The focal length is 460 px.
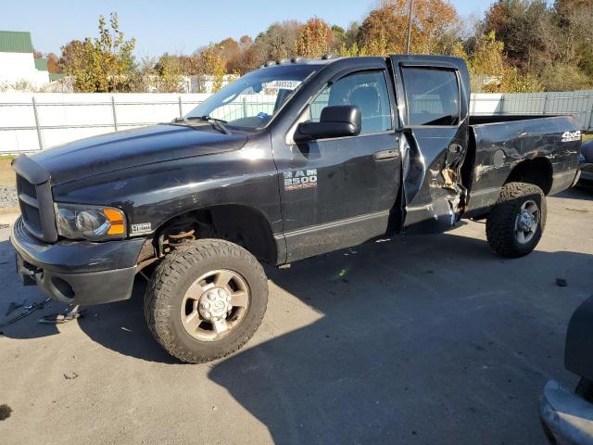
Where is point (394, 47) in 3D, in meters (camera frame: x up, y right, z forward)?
(14.28, 7.99, 37.72)

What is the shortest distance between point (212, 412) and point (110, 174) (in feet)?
5.08

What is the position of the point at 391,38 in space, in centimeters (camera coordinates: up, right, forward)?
(1943, 1004, 4875)

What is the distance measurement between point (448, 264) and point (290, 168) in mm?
2505

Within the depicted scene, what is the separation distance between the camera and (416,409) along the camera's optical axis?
269cm

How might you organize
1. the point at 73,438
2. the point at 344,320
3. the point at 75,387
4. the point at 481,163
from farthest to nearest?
1. the point at 481,163
2. the point at 344,320
3. the point at 75,387
4. the point at 73,438

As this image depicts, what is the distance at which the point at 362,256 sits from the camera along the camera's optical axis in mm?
5246

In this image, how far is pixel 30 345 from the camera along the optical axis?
3496 millimetres

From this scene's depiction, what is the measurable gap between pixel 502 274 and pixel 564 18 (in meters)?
43.7

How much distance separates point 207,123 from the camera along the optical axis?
380 centimetres

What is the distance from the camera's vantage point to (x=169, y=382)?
9.81 ft

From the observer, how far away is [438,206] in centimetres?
428

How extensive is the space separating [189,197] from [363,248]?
9.77 ft

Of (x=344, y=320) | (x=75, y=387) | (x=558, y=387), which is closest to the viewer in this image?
(x=558, y=387)

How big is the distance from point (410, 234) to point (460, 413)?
1.83 metres

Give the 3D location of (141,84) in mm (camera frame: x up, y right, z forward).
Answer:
(7036, -7937, 23594)

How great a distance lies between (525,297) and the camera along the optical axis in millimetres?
4152

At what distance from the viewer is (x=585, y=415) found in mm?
1662

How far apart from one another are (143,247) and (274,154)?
1103 millimetres

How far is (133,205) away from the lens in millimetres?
2791

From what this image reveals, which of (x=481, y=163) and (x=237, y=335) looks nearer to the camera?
(x=237, y=335)

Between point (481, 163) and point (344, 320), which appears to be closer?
point (344, 320)

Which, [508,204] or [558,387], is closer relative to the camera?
[558,387]
